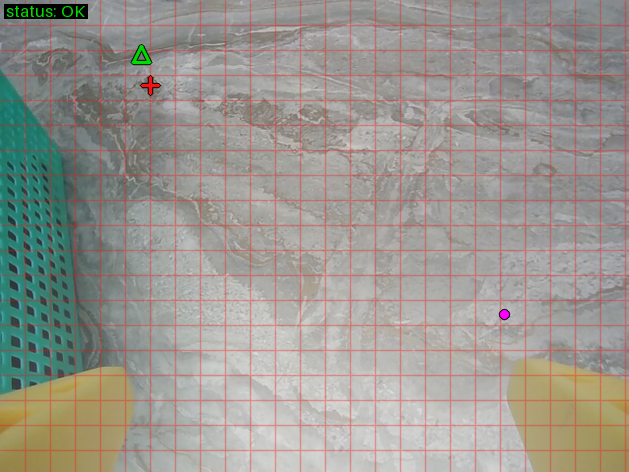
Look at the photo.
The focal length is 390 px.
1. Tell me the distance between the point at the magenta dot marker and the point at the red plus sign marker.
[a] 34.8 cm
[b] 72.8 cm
[a] 34.8 cm
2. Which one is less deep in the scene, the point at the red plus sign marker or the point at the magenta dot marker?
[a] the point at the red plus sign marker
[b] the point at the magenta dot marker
[b] the point at the magenta dot marker
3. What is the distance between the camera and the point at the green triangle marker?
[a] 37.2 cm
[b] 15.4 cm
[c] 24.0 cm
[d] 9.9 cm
[a] 37.2 cm
